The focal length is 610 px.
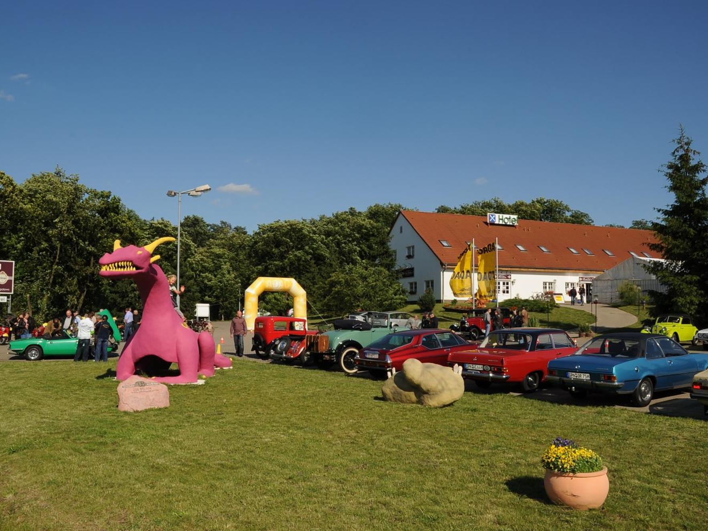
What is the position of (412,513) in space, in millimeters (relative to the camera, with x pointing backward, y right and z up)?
(-6184, 596, -2518)

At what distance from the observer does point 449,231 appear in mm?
55943

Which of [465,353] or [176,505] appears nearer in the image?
[176,505]

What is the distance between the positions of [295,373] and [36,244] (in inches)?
1410

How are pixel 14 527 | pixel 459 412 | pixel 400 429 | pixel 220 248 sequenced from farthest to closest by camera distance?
pixel 220 248 > pixel 459 412 > pixel 400 429 > pixel 14 527

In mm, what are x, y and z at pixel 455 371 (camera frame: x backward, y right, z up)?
(-13955, 2333, -2421)

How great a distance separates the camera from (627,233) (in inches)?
2511

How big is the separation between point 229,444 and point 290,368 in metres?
11.3

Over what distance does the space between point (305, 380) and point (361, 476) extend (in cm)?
950

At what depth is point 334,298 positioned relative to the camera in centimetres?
4555

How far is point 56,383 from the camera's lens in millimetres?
15700

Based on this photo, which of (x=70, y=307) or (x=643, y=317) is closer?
(x=643, y=317)

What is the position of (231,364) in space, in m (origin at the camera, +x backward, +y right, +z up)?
(-19.44, -3.91, -3.16)

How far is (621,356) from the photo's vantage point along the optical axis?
13.1 m

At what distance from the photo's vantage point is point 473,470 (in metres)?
7.75

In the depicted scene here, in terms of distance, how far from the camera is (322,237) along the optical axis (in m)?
63.2

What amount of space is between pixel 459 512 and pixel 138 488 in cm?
367

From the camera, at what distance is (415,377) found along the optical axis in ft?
41.0

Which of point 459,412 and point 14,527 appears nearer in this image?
point 14,527

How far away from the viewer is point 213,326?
48.3m

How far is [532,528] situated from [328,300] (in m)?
40.2

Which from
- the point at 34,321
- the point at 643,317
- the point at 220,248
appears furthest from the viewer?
the point at 220,248

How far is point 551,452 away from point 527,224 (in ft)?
181
